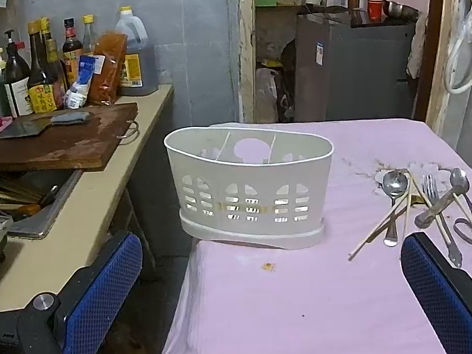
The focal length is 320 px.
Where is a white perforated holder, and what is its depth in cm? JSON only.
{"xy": [246, 184], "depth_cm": 32.3}
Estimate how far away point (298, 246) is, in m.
0.369
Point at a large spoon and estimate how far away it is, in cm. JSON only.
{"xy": [395, 181], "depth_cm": 48.8}
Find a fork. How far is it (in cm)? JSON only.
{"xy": [429, 184], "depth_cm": 48.1}
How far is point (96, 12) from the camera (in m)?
0.768
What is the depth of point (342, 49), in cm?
128.4
